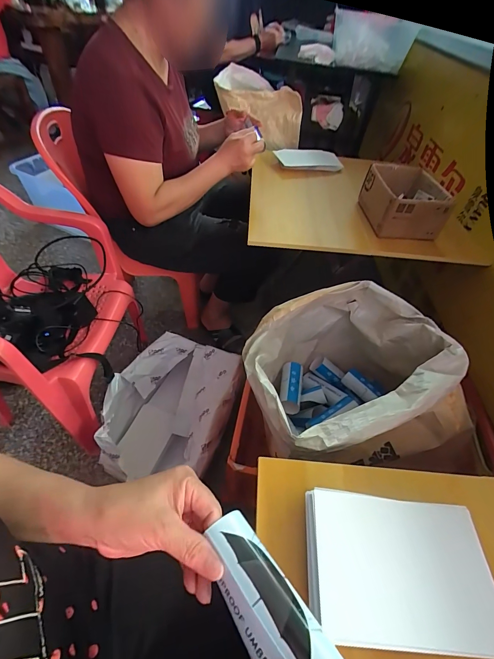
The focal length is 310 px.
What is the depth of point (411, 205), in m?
0.778
